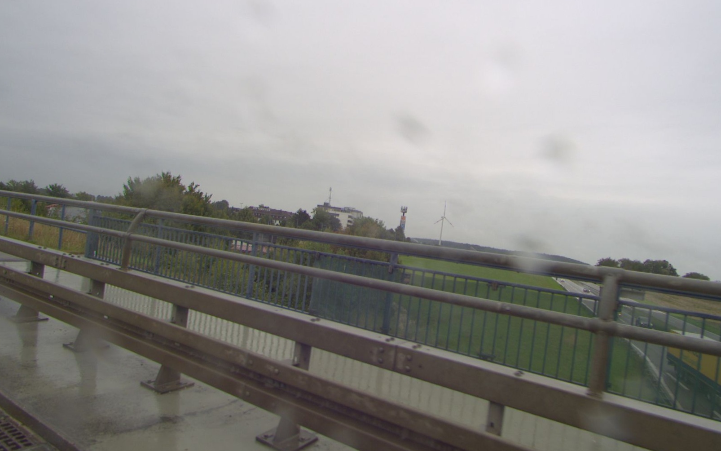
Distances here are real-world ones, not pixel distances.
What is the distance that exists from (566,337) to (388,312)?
6.72 feet

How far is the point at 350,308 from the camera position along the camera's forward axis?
5.86 m

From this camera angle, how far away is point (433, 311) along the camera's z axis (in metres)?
5.24

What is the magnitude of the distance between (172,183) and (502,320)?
172 feet

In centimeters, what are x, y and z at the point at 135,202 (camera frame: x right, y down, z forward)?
(-2312, -224, 4600)

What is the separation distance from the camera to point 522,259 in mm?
2341

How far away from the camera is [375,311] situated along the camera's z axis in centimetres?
563

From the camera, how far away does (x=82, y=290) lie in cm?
700

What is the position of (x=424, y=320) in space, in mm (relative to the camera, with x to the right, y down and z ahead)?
(772, 1112, 5312)

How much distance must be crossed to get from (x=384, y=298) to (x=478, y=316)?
1.21m

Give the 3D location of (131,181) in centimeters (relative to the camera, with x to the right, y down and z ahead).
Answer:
(-2678, -495, 5234)

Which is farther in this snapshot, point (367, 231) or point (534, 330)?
point (367, 231)

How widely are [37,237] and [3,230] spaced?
6.97 ft

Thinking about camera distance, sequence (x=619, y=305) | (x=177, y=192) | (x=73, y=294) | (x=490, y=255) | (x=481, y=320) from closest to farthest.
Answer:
(x=619, y=305), (x=490, y=255), (x=481, y=320), (x=73, y=294), (x=177, y=192)

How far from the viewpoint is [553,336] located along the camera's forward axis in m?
4.52

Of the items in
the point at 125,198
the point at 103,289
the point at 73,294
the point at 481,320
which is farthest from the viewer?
the point at 125,198

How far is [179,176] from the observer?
5245 centimetres

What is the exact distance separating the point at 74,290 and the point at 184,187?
49.6 meters

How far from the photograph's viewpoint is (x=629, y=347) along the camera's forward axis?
13.4 ft

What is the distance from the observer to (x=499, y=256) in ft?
8.03

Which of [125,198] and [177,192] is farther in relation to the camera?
[125,198]

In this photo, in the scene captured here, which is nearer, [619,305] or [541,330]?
[619,305]

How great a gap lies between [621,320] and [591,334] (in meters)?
2.54
